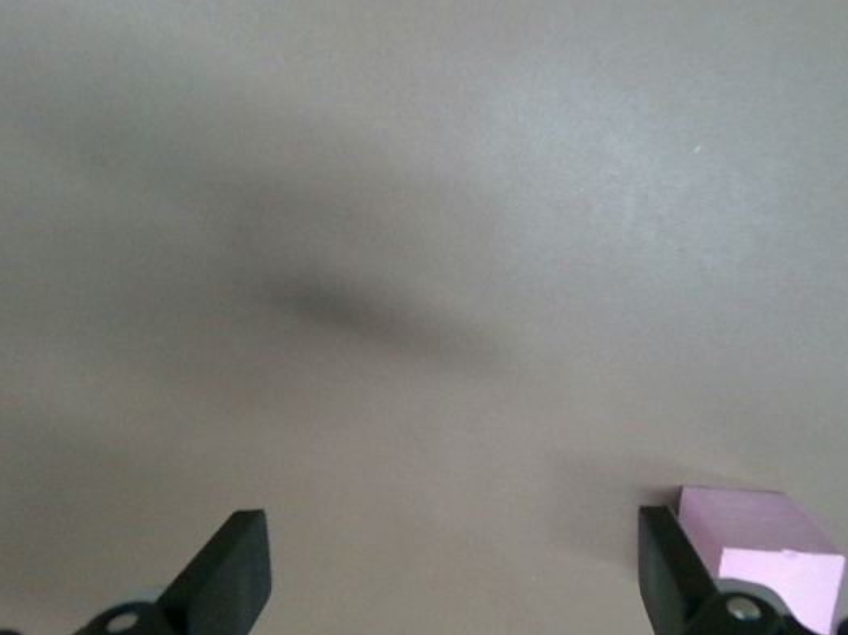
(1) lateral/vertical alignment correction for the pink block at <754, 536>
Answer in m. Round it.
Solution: right 0.14 m / down 0.08 m
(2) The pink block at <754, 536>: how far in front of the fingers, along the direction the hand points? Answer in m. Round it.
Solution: approx. 0.14 m
